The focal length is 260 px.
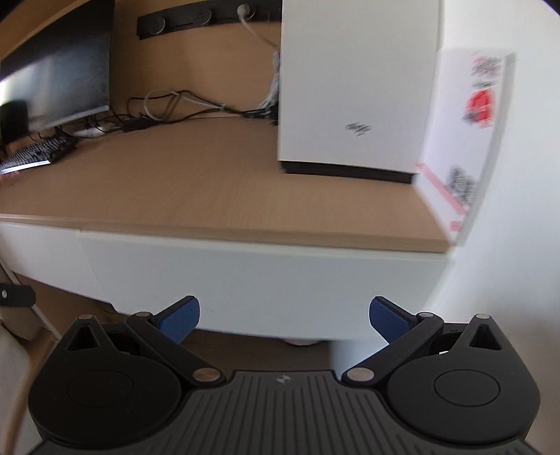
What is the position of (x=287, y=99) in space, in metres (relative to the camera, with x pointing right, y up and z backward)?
(0.011, 0.152, -0.269)

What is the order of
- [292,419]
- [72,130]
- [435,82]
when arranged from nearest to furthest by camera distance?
1. [292,419]
2. [435,82]
3. [72,130]

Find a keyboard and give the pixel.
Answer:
(35, 154)

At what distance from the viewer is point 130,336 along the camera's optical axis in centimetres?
7.2

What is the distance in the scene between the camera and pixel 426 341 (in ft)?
0.217

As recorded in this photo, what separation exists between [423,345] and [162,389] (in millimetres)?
73

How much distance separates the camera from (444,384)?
44mm

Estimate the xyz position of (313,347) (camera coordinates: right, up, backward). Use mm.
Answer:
(146, -485, -1019)

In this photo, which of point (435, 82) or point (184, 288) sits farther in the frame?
point (184, 288)

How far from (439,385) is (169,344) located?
0.239ft

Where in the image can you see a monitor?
(60, 70)

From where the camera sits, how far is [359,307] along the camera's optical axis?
313 mm

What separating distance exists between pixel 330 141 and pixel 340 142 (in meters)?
0.012

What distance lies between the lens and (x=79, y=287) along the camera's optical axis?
1.296 ft

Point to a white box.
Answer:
(354, 88)

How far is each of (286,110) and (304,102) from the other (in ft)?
0.079

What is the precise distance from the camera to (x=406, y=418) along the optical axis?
3.7 centimetres

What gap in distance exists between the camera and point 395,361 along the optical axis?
2.30 inches

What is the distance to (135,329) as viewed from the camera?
0.071 m

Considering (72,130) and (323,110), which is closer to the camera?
(323,110)
